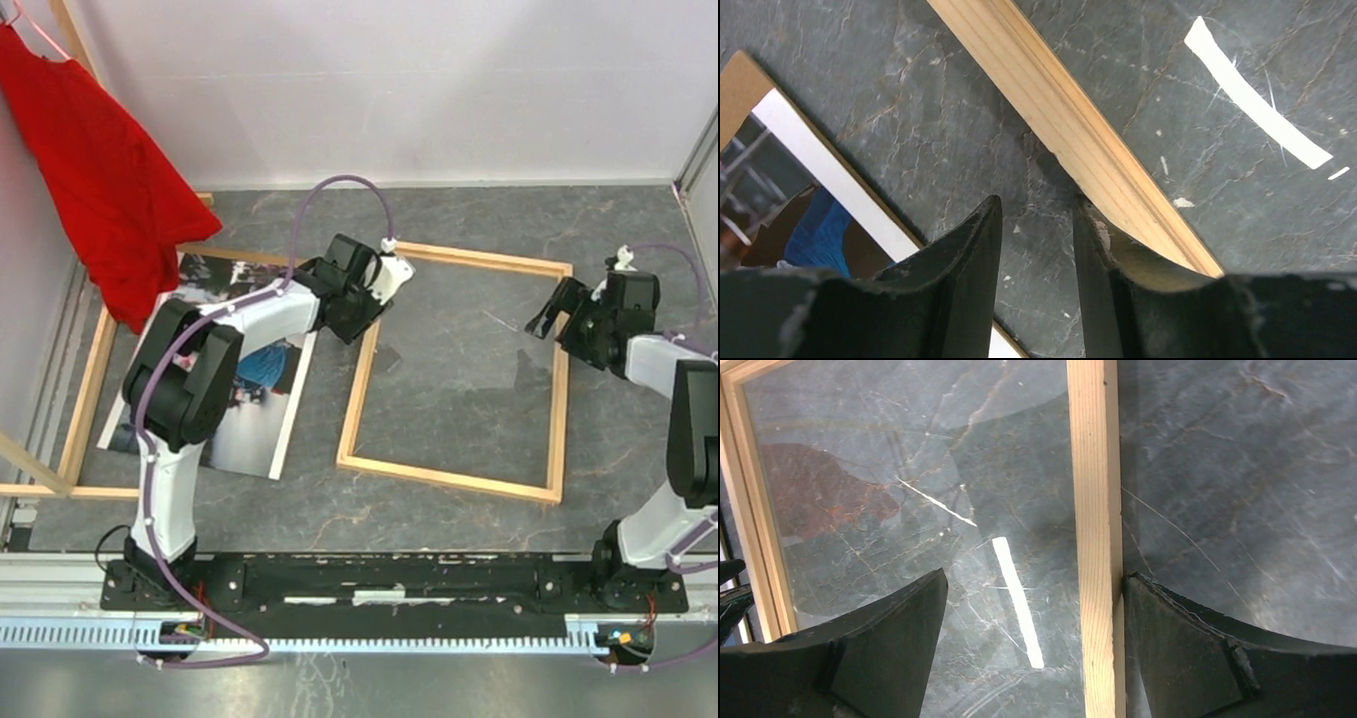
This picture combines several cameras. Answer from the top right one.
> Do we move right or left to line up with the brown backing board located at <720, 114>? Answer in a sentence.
From the hand's current position, the brown backing board located at <720, 114> is to the left.
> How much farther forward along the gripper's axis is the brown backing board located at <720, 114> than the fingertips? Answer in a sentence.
The forward distance from the fingertips along the approach axis to the brown backing board located at <720, 114> is 4.2 cm.
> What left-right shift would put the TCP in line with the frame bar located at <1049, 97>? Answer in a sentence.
Measured sideways from the fingers, the position of the frame bar located at <1049, 97> is 0.5 cm to the right.
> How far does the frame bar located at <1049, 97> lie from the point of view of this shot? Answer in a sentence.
The frame bar located at <1049, 97> lies at roughly 13.0 cm from the camera.
